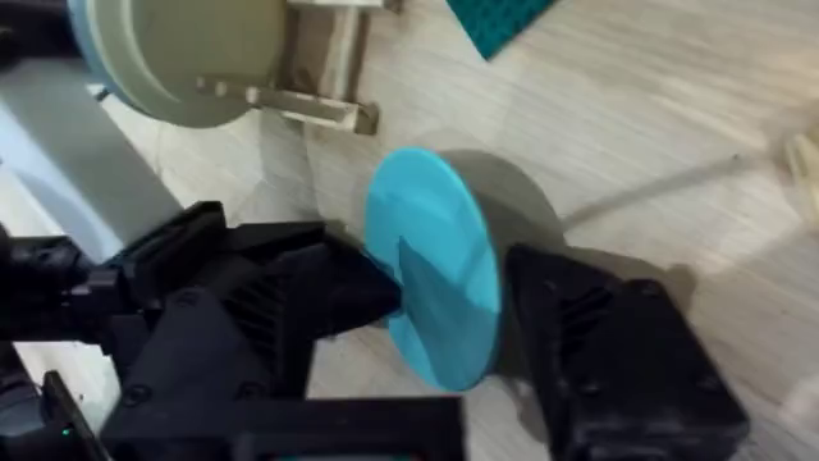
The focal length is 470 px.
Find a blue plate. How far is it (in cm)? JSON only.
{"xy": [428, 232], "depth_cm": 21.8}
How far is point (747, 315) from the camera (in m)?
0.17
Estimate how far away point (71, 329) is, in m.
0.24
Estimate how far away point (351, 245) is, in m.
0.28
